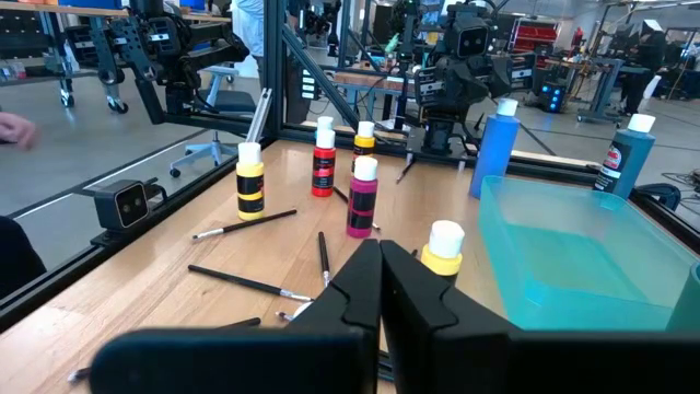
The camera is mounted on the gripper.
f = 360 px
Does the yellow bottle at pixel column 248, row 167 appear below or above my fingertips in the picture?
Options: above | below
above
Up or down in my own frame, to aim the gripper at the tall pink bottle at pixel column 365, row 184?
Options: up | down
down
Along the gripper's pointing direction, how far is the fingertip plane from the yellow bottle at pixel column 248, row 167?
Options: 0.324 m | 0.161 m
0.324 m
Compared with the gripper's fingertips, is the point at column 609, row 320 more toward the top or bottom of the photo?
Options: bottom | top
bottom
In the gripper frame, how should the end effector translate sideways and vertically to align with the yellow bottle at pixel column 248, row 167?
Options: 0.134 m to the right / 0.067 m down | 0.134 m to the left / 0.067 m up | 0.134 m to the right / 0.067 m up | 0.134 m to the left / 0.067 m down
0.134 m to the left / 0.067 m down
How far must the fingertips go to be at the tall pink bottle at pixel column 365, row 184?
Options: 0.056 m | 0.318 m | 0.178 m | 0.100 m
0.318 m
